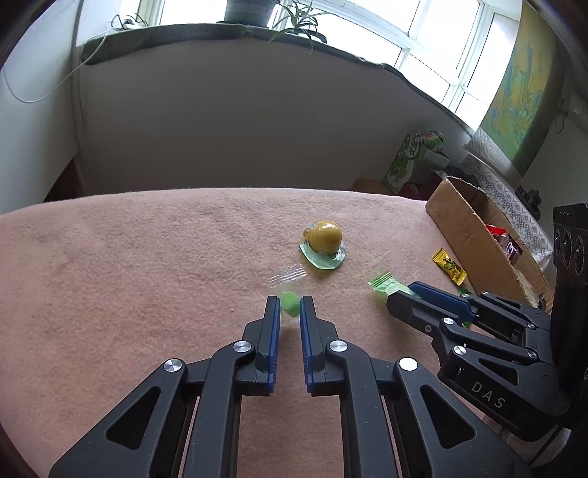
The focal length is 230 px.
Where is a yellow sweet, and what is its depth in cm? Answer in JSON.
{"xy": [325, 236], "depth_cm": 17.1}
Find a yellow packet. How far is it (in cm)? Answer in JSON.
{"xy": [441, 257], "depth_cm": 21.6}
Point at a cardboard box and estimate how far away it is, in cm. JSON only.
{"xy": [460, 208], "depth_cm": 22.1}
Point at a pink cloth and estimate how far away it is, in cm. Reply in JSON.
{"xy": [113, 286], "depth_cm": 11.3}
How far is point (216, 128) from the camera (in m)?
0.516
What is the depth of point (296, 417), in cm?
9.7
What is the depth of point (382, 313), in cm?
15.6
